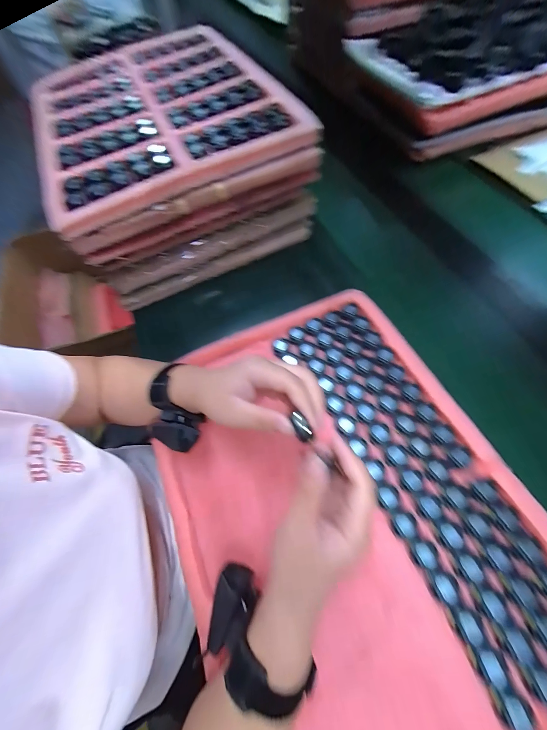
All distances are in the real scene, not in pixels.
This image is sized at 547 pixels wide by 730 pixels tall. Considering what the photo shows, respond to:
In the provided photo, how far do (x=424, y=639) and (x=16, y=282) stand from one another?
3.724 feet

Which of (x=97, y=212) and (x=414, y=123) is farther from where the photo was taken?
(x=414, y=123)

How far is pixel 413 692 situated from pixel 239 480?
0.24m

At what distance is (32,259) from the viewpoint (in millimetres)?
792

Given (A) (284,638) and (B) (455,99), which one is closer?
(A) (284,638)

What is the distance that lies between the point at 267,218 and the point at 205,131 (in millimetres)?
143

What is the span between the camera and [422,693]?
235mm

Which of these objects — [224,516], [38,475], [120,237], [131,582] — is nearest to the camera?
[38,475]

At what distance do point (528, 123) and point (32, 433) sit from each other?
3.896 ft

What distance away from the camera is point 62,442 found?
0.831ft

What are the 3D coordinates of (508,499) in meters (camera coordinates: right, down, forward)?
(0.256, 0.146, 0.287)

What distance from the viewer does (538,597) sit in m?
0.26

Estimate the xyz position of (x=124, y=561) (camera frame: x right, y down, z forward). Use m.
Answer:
(-0.142, 0.187, 0.251)

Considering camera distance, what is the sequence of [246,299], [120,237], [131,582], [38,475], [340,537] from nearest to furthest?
[340,537] < [38,475] < [131,582] < [120,237] < [246,299]

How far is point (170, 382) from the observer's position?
290 millimetres

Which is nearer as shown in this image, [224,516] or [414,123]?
[224,516]

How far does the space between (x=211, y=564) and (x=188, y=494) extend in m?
0.08

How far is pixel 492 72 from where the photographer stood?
0.55 metres

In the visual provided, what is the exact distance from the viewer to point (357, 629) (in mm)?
259

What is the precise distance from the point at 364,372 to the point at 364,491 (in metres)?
0.21

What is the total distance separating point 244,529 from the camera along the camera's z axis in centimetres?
31.8

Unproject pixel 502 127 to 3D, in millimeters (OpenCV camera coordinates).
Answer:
(577, -595, 663)

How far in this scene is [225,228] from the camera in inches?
17.43
